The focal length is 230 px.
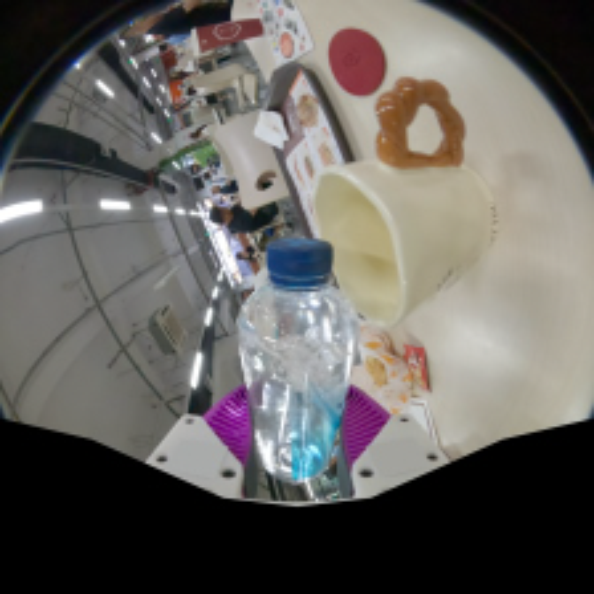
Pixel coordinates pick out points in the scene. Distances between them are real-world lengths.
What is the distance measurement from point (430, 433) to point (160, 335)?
4320mm

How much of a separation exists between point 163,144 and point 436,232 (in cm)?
746.7

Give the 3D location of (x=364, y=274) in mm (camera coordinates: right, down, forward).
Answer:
(45, -14, 153)

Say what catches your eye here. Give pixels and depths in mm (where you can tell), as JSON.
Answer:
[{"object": "cream-coloured cup", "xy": [412, 232], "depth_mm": 76}, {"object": "pale table", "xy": [505, 133]}, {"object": "small packet", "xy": [399, 367], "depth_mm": 317}, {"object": "clear plastic water bottle", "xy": [298, 372]}]

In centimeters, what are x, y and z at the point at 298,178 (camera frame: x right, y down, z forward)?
(0.0, -23.5, 42.6)

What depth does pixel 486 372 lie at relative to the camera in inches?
5.96

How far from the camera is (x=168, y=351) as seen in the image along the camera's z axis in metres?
3.75

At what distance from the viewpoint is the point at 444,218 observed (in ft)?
0.26

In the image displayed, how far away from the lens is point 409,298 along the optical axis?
86 mm

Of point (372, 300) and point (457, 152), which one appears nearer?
point (457, 152)

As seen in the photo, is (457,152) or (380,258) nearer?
(457,152)

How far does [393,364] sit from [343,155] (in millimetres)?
298

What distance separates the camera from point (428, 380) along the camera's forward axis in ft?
0.89

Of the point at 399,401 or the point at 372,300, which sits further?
the point at 399,401

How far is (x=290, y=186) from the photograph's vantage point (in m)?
0.49

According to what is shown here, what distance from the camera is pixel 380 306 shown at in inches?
5.08

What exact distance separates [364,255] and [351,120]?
167mm

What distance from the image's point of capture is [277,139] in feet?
1.26
